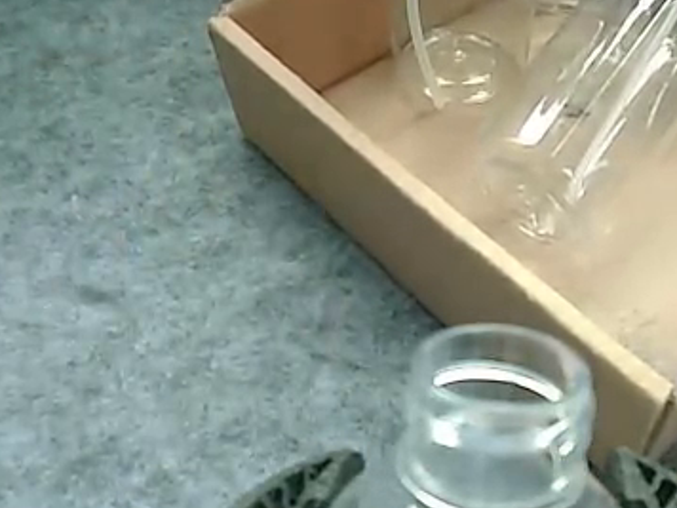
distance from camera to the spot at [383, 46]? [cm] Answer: 27.6 centimeters
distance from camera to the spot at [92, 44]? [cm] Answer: 29.4 centimeters
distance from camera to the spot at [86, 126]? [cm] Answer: 27.1 centimeters
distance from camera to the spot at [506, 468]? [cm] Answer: 10.1 centimeters
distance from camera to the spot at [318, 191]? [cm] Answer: 23.5 centimeters
